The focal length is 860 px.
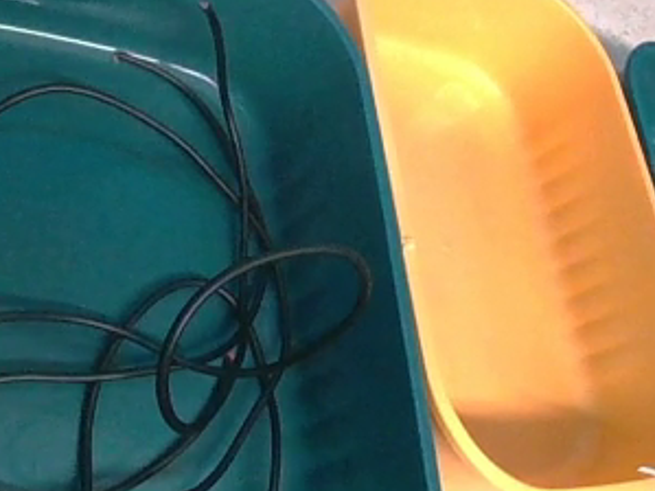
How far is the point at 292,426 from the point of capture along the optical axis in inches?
12.10

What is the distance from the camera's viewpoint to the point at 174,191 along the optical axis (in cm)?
32.4

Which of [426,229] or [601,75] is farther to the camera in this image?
[601,75]

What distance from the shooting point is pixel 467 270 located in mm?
396

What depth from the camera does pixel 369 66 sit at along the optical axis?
12.49 inches

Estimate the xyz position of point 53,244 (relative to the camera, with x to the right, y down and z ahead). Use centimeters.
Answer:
(-9.1, -0.1, 29.0)

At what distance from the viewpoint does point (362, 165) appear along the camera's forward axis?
30.2 centimetres

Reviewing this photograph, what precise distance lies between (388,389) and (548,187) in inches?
7.89

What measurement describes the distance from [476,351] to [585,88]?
150mm

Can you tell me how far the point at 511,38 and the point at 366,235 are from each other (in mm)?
188

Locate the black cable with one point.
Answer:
[93, 364]

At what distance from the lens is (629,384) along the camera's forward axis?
15.25 inches

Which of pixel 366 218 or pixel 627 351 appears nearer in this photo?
pixel 366 218

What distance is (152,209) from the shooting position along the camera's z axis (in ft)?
1.037

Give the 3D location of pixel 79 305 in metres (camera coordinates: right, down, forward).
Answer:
(-0.081, 0.020, 0.287)

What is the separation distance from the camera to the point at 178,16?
32.2 centimetres

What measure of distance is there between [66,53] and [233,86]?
0.214 ft

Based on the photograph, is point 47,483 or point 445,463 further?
point 445,463
